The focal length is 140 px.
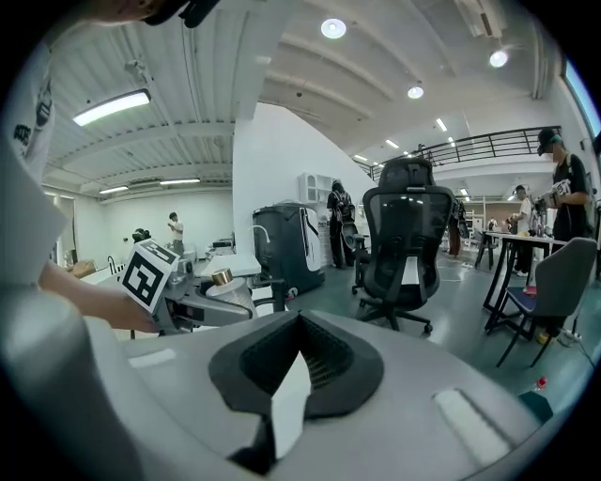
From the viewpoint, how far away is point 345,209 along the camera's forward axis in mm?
2192

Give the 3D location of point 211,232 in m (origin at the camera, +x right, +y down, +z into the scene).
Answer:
(-2.878, -0.296, 4.141)

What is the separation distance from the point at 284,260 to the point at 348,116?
23.177ft

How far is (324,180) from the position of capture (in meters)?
2.853

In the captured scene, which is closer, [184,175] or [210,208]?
[184,175]

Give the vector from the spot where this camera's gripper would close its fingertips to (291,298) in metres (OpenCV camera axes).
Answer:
(-0.094, 0.568, 1.382)

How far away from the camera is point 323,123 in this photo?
5311 mm

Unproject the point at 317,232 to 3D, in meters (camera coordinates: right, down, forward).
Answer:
(0.209, -0.111, 1.715)

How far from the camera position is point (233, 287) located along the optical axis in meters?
0.195

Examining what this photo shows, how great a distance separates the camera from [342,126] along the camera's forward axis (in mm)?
5501

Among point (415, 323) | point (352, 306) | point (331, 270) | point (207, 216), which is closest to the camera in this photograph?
point (415, 323)

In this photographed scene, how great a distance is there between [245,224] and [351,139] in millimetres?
7002

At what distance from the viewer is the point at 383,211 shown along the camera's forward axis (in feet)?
2.217

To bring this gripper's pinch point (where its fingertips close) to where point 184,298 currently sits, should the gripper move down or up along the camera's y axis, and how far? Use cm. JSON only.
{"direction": "down", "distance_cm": 2.2}

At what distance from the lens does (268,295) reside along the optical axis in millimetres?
673

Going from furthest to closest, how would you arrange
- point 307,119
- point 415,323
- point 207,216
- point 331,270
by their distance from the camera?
point 307,119, point 207,216, point 331,270, point 415,323

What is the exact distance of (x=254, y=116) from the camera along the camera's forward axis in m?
1.495

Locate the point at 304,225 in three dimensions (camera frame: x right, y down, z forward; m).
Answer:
(0.043, -0.172, 1.541)

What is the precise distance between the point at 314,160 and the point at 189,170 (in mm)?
3154

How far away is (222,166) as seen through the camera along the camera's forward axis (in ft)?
10.339

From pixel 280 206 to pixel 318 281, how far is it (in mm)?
1006

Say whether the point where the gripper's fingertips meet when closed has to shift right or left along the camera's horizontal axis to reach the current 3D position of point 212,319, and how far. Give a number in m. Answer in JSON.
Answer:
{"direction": "left", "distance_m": 0.108}

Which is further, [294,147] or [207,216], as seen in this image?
[207,216]

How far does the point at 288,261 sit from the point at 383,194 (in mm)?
1079

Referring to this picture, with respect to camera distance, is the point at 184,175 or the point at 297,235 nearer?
the point at 297,235

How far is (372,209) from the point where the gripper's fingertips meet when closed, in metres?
0.736

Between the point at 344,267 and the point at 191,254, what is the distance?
4384 mm
